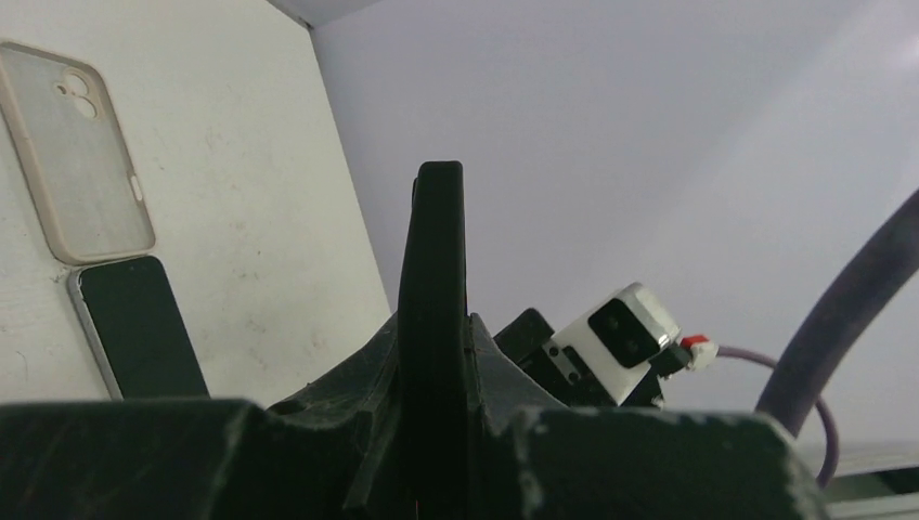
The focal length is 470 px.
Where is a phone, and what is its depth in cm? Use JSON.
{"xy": [123, 297], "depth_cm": 33.0}
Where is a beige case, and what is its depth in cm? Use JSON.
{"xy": [55, 103], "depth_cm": 32.7}
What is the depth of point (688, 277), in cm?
77.9
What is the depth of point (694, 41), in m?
0.741
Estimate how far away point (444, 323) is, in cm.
8.6
